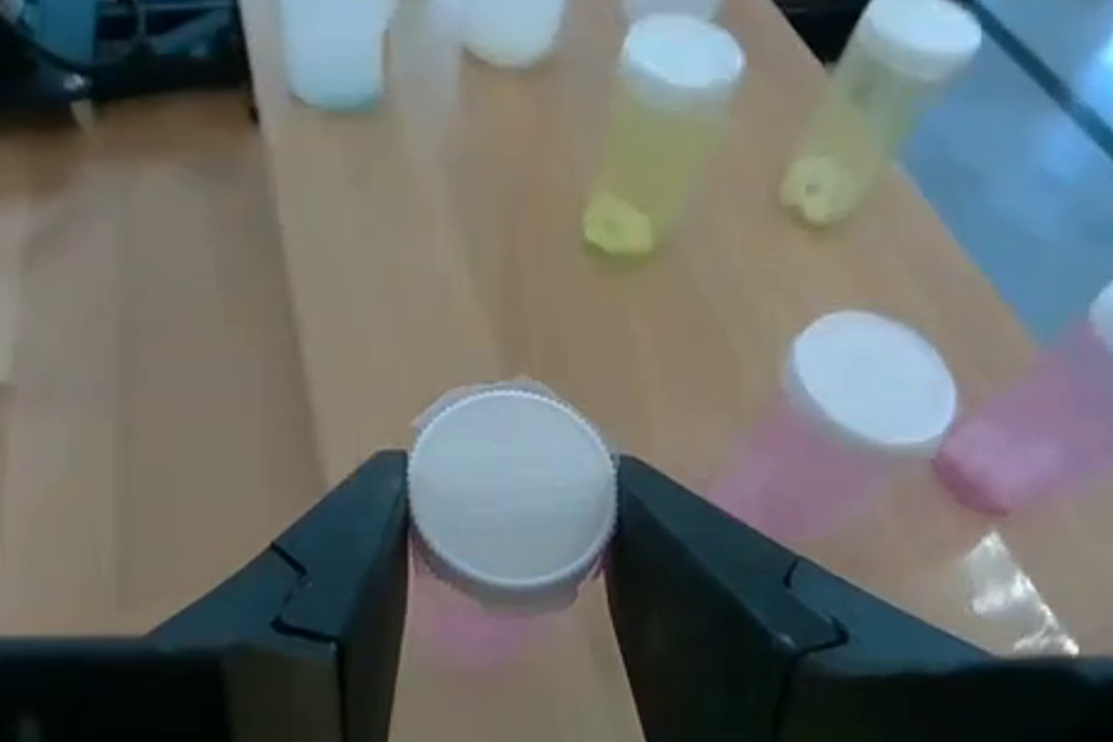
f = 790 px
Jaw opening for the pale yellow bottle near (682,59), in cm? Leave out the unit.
2.5
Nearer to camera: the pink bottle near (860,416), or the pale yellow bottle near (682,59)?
pink bottle
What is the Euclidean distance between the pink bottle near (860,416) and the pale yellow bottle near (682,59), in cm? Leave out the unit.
9.1
